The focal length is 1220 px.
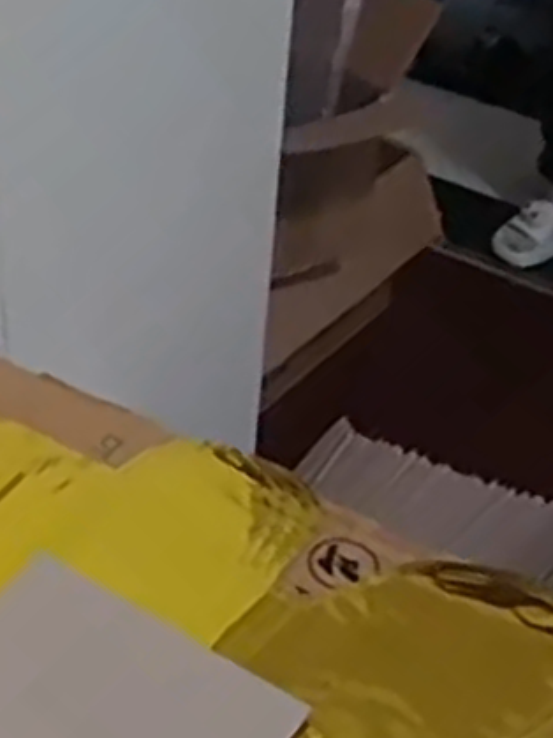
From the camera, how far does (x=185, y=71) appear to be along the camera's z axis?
146.3 cm

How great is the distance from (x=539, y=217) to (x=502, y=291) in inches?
23.83

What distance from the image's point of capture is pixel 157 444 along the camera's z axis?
28.97 inches

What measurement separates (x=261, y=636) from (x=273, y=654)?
1.3 centimetres

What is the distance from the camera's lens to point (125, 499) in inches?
27.01

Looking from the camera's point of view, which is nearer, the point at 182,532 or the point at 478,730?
the point at 478,730

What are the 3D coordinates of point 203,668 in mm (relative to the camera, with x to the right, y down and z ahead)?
(-36, 146, 592)

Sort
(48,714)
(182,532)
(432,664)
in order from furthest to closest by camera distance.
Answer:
1. (182,532)
2. (432,664)
3. (48,714)

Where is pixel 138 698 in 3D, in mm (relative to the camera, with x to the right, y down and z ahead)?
(-65, 155, 570)

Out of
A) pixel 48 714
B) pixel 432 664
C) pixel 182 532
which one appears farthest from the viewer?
pixel 182 532

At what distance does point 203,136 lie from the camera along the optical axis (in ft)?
5.046

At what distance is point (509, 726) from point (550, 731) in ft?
0.067

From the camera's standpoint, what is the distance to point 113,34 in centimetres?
142.1

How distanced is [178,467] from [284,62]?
2.858 feet

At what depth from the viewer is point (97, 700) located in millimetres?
566

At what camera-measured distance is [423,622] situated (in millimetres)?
633

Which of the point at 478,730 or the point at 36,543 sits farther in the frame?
the point at 36,543

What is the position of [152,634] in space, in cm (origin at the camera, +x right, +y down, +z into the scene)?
(-6.1, 13.1, 59.8)

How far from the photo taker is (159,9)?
1402 mm

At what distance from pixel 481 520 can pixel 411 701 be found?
1.733ft

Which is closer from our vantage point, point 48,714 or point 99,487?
point 48,714

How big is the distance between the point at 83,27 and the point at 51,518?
879 mm

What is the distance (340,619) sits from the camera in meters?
0.628
